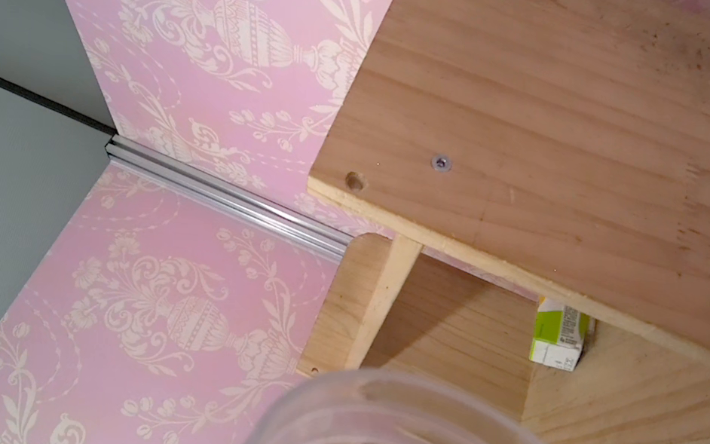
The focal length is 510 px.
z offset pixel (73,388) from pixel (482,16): 38 cm
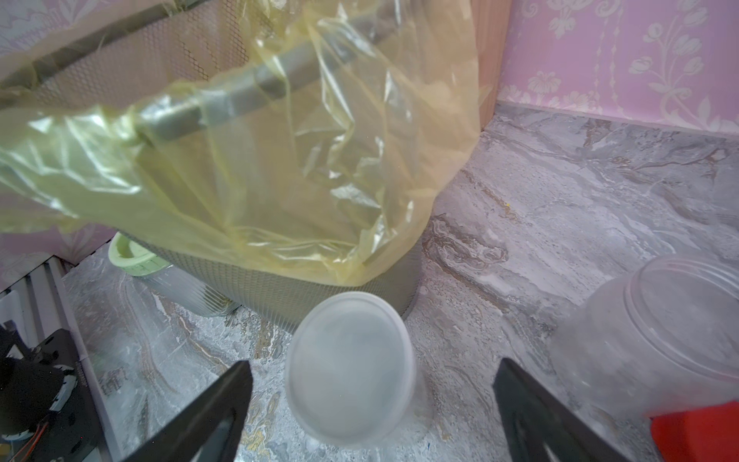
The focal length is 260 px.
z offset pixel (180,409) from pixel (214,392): 21 cm
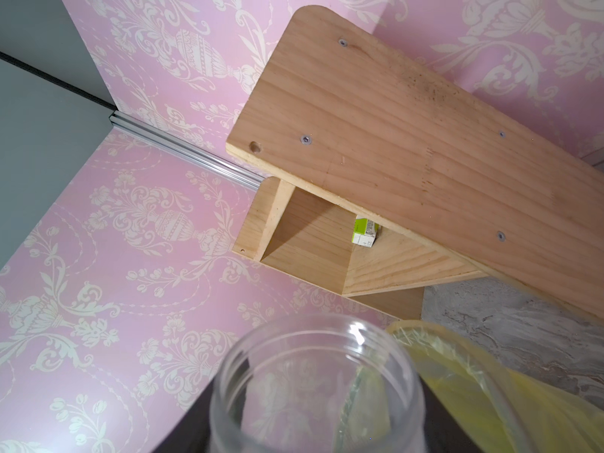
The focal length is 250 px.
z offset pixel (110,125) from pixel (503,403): 64 cm
